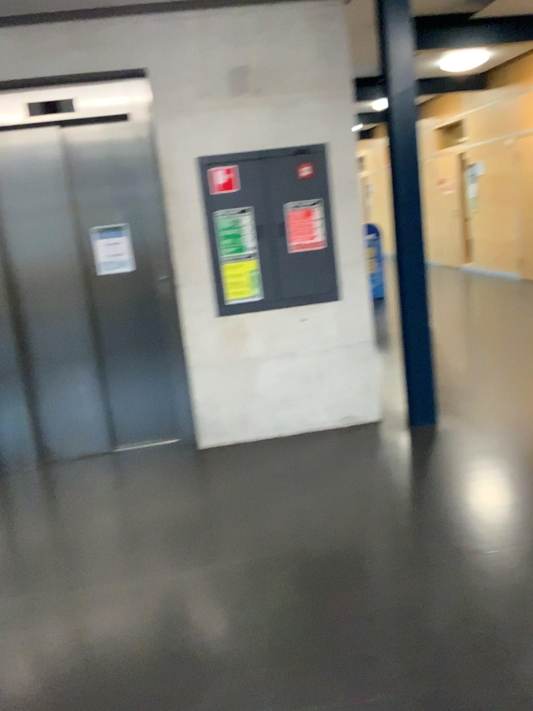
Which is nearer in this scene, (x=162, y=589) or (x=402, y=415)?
(x=162, y=589)

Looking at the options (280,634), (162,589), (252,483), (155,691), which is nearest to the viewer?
(155,691)

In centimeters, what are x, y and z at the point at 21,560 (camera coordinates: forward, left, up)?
(313, 111, -93)

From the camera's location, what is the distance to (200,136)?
4039 millimetres

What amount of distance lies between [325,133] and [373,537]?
2406 mm

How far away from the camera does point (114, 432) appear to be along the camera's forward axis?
15.1ft

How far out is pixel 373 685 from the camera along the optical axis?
2073mm

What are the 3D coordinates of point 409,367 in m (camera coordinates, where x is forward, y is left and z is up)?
(4.23, -0.88, -0.08)

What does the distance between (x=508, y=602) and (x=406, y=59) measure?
9.64 ft

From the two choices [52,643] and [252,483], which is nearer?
[52,643]

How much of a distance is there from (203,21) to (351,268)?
1.67m

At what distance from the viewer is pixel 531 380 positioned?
458 cm

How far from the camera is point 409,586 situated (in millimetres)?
2553

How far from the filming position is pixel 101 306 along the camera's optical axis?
441cm

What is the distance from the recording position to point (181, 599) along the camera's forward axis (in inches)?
105

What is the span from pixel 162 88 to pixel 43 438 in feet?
7.58

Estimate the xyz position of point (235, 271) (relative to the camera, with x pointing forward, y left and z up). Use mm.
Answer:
(4200, 187, 516)

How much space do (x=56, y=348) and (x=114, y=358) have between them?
365 mm

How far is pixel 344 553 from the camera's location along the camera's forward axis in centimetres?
285

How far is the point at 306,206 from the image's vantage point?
4.16 metres

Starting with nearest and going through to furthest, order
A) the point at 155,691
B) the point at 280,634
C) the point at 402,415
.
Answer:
the point at 155,691
the point at 280,634
the point at 402,415

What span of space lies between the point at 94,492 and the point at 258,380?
47.5 inches
